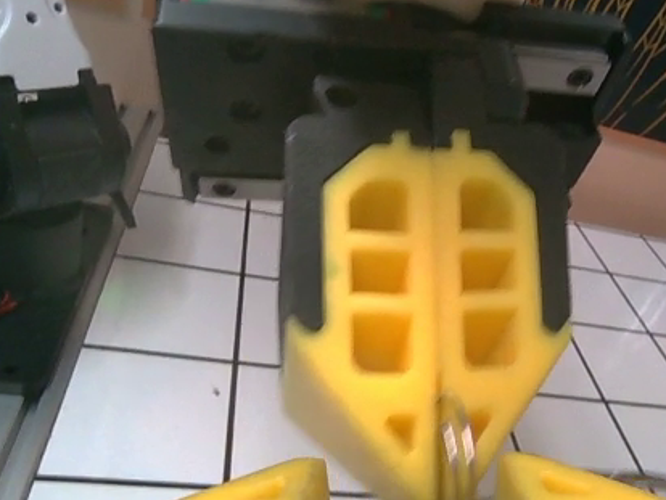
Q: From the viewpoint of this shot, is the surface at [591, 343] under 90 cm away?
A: yes
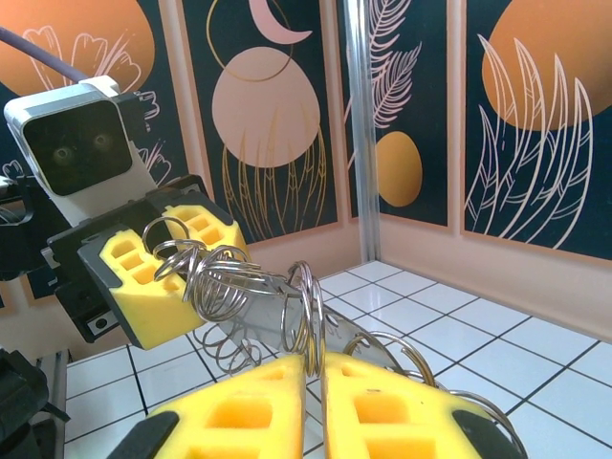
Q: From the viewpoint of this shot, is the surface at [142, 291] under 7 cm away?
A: no
